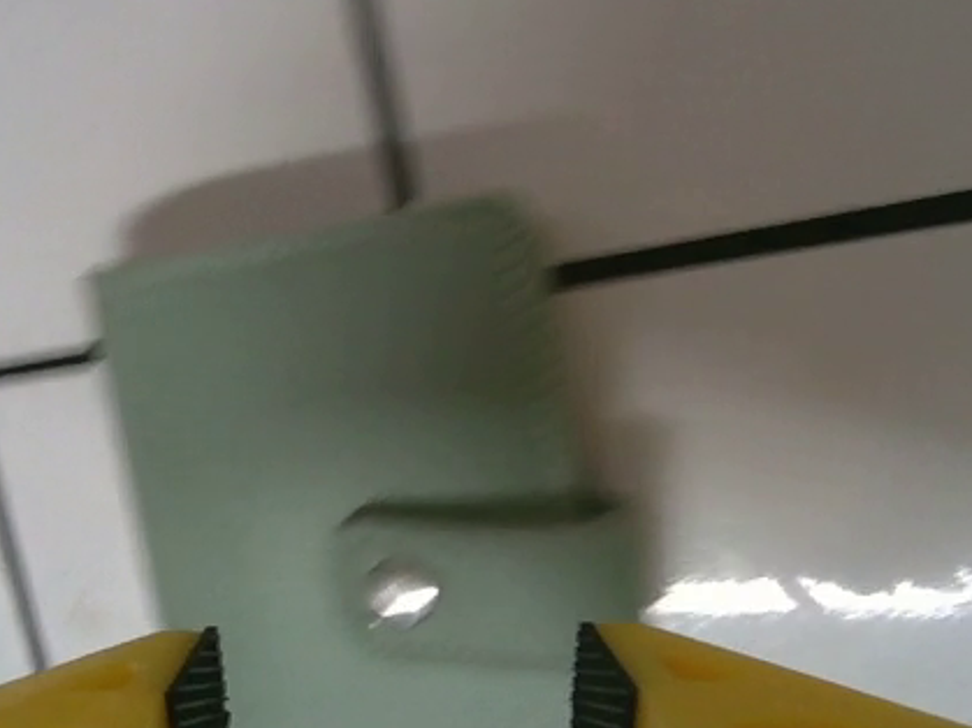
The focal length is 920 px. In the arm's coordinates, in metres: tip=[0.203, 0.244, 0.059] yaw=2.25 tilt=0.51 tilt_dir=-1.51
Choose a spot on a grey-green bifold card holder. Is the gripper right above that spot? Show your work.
Grey-green bifold card holder: at (365, 499)
Going straight down, the gripper lands at: (506, 541)
Gap right in the picture ≈ -0.024 m
Gap up in the picture ≈ 0.001 m
Picture right, in the arm's axes = (cos(yaw), sin(yaw)) = (cos(2.25), sin(2.25)) = (-0.628, 0.778)
Picture up, in the arm's axes = (-sin(yaw), cos(yaw)) = (-0.778, -0.628)
Move = gap right · picture right + gap up · picture up = -0.024 · (-0.628, 0.778) + 0.001 · (-0.778, -0.628) = (0.014, -0.019) m
Goal = tip + move = (0.203, 0.244) + (0.014, -0.019) = (0.217, 0.225) m
Distance to move = √(0.014² + (-0.019)²) = 0.024 m
Lined up (within 0.02 m)? 0.024 ≥ 0.02, so no
